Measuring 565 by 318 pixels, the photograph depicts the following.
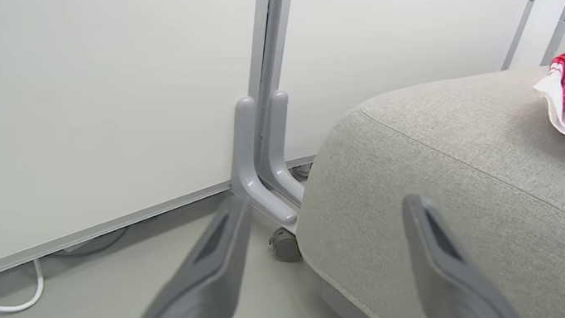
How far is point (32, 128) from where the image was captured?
515mm

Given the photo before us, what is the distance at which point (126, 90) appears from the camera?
0.571 metres

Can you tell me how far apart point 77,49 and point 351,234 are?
15.27 inches

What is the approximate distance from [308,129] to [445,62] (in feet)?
1.809

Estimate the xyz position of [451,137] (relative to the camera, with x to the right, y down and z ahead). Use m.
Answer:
(0.172, -0.022, 0.394)

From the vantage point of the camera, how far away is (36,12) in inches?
18.44

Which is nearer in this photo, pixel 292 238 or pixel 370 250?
pixel 370 250

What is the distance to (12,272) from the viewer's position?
0.634 metres

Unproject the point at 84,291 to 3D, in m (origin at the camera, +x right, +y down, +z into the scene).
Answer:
(-0.285, 0.194, 0.617)

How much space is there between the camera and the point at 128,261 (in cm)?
68.1

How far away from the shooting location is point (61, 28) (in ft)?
1.605

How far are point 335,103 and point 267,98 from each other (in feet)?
0.664

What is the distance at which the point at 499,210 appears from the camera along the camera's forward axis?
33.2cm

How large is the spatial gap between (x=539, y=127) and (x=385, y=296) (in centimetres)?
24.8

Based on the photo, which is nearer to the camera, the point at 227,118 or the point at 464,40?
the point at 227,118

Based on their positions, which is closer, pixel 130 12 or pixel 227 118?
pixel 130 12

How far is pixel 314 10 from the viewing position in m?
0.730

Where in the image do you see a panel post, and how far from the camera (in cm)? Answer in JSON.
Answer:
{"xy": [261, 140], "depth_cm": 79.3}
